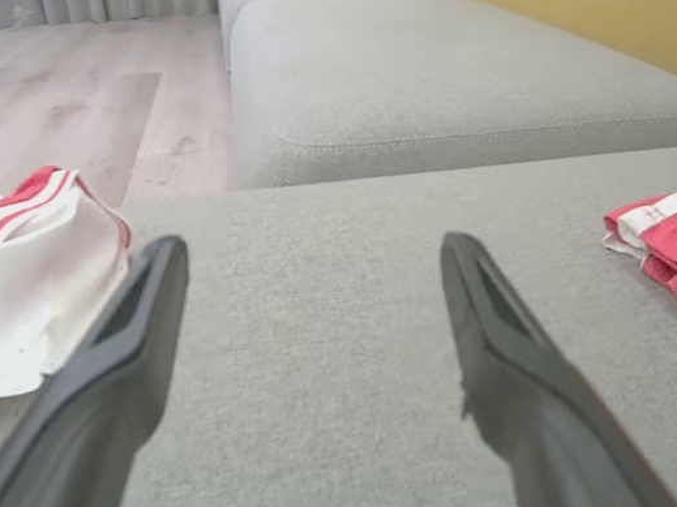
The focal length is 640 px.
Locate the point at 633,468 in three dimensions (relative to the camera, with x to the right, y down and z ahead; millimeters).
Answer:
(30, 22, 67)

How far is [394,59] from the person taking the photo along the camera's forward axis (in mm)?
826

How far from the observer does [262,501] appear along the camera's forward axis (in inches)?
8.58

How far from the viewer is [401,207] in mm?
407

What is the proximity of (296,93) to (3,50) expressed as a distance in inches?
104.95

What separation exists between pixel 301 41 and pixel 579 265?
761 mm

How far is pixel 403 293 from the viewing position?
12.36 inches

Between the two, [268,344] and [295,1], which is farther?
[295,1]

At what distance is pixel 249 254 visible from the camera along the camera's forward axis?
358 mm

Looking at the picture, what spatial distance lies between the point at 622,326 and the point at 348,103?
480mm

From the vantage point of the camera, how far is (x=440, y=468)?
22.7 cm

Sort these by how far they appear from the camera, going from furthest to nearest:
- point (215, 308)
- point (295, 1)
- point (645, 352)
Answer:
point (295, 1)
point (215, 308)
point (645, 352)

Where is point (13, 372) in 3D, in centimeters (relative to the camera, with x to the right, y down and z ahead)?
(-13.2, 4.8, 25.6)

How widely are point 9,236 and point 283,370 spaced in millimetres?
136

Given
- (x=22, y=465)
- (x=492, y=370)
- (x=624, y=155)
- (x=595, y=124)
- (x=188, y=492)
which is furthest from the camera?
(x=595, y=124)

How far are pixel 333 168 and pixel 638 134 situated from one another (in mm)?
339

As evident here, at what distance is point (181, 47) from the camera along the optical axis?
2712 mm

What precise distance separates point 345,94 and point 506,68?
21.2cm

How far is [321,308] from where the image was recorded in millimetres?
307

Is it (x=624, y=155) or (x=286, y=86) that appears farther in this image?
(x=286, y=86)

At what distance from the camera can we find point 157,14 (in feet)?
11.50

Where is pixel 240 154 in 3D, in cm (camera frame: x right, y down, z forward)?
(-12.6, -12.8, 80.6)

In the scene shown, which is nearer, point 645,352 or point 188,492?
point 188,492
